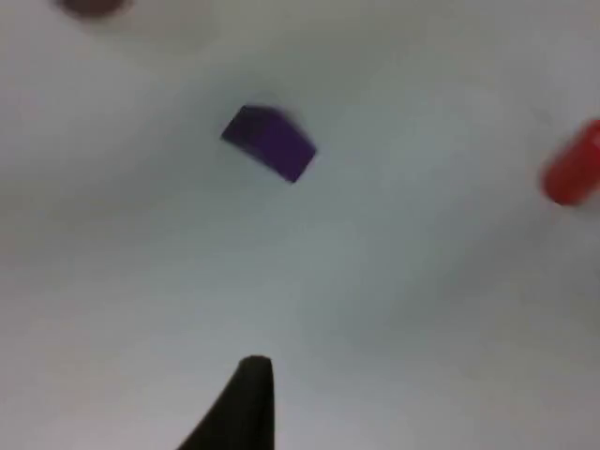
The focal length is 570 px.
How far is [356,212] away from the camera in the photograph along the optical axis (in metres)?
0.355

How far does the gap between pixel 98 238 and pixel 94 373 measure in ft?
0.268

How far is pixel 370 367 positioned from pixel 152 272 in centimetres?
14.3

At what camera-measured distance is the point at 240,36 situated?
1.277 ft

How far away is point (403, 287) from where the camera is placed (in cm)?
34.2

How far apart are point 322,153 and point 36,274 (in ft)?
0.625

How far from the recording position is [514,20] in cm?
38.7

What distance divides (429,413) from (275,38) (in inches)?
10.19

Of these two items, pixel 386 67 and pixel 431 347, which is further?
pixel 386 67

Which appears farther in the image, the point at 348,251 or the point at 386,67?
the point at 386,67

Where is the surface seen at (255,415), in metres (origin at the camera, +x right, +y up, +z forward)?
(-0.007, -0.027, 0.089)

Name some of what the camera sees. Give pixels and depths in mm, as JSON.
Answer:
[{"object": "purple wedge", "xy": [270, 142], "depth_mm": 347}]

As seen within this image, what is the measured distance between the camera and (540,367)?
32.9 cm

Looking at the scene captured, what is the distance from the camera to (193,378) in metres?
0.329

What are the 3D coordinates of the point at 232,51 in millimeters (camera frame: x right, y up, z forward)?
(-44, 128, 386)

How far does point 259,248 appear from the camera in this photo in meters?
0.349

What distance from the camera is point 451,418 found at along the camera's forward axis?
0.322 m

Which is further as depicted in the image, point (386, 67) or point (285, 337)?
point (386, 67)
